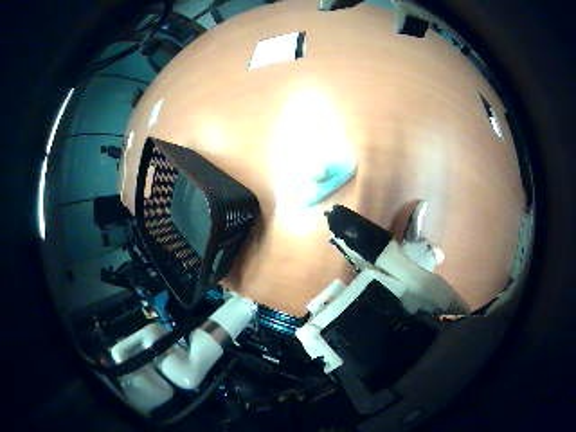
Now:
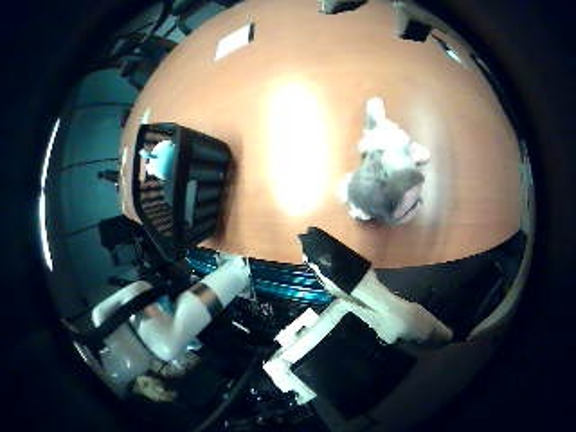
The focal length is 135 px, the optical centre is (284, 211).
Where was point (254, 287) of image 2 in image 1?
[258, 319]
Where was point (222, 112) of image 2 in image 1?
[255, 151]
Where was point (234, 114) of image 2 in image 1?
[271, 161]
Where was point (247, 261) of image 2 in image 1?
[256, 300]
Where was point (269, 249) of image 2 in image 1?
[283, 302]
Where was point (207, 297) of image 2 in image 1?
[219, 335]
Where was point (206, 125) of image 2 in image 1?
[231, 158]
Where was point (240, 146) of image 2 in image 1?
[272, 204]
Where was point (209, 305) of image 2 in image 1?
[222, 341]
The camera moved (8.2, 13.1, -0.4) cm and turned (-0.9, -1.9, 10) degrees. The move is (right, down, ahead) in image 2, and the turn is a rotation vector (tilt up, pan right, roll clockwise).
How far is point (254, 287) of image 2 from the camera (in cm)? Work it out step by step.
Match in image 1: (258, 319)
Lens distortion: too large to triangulate
Estimated depth ≈ 39.8 cm
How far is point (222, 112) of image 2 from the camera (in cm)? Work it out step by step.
Match in image 1: (255, 151)
Lens distortion: too large to triangulate
Estimated depth ≈ 27.4 cm
